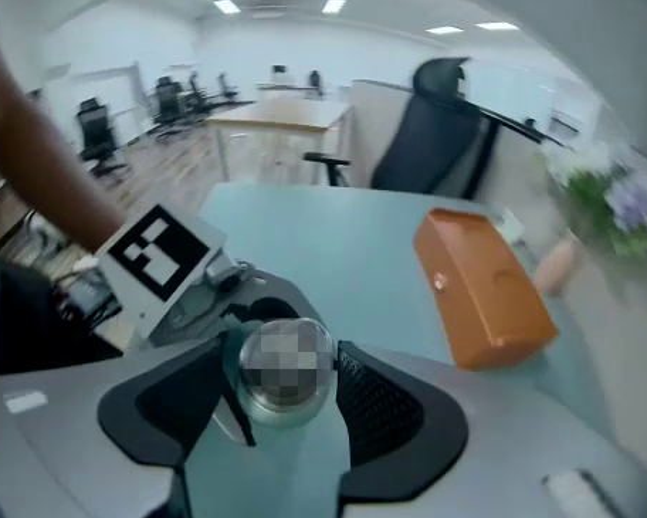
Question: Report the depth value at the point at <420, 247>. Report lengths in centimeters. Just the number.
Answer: 39.5

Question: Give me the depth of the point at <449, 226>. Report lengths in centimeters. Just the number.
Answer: 35.4

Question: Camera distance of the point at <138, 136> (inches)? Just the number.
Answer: 101.2

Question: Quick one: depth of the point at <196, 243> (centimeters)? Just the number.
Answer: 12.5

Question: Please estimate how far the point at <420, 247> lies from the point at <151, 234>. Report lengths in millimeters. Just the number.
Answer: 409

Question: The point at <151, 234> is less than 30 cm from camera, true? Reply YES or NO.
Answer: YES

